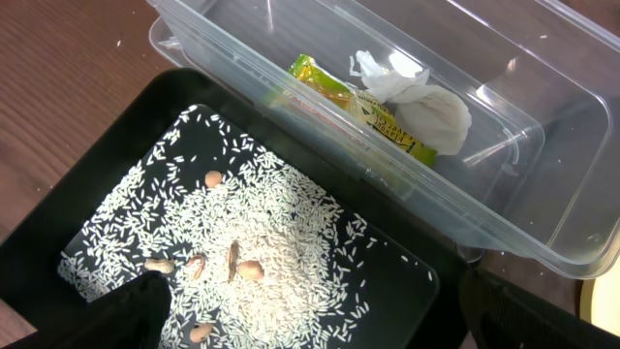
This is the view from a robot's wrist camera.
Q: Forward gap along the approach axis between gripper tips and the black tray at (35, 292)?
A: Approximately 8.1 centimeters
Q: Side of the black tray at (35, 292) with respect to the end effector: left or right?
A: Left
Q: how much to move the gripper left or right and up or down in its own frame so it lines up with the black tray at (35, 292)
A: 18.5 centimeters to the left, 9.0 centimeters down
